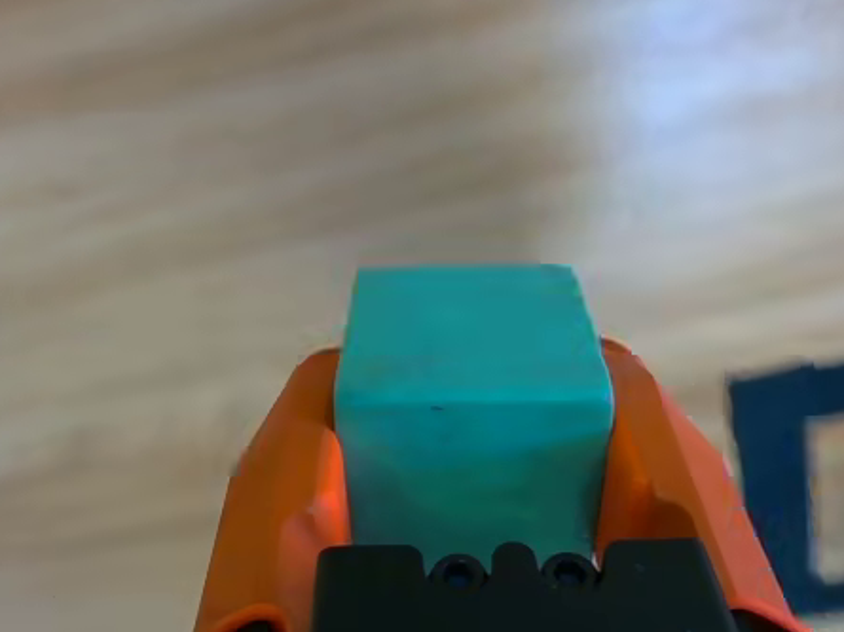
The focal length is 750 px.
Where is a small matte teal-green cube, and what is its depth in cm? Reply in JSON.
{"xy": [467, 391], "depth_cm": 10.6}
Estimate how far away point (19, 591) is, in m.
0.248
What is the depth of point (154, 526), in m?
0.227
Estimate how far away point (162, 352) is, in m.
0.192
